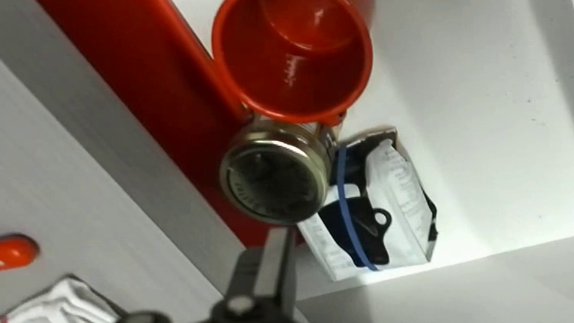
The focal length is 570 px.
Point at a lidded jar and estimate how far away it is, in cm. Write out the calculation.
Location: (274, 176)
Endpoints: (220, 162), (329, 181)
Size in pixels = sqrt((329 - 220)**2 + (181 - 162)**2) = 111 px
Actual size ~ 7.2 cm
Distance from the camera = focal length * actual size / size in pixels = 570 * 7.2 / 111 = 37.0 cm
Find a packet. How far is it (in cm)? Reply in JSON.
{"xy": [404, 206], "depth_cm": 41.6}
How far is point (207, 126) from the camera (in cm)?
45.1
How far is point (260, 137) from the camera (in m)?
0.356
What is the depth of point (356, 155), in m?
0.429
